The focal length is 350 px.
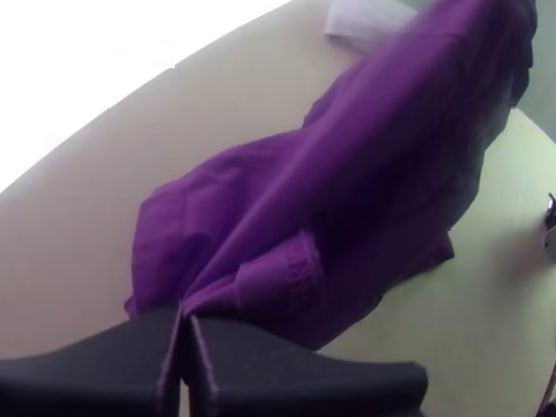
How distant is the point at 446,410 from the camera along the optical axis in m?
0.312

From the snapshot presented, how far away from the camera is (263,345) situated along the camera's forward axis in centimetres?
6.8

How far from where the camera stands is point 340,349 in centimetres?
33.5

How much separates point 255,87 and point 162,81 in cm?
14.5

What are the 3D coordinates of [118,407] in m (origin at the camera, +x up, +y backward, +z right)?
(-0.024, -0.034, -0.018)

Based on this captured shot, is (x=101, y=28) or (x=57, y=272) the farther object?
(x=101, y=28)

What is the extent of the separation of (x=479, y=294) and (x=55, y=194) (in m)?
0.555

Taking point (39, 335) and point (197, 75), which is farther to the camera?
point (197, 75)

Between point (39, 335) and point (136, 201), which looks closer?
point (39, 335)

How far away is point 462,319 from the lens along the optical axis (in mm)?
366

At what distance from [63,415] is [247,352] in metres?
0.037

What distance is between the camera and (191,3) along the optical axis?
64.6 cm

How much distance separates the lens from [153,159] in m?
0.421

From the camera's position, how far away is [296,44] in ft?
1.911

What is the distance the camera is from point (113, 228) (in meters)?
0.366

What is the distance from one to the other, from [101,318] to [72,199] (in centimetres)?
16.0

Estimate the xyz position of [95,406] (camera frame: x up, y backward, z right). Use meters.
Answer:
(-0.024, -0.033, -0.021)
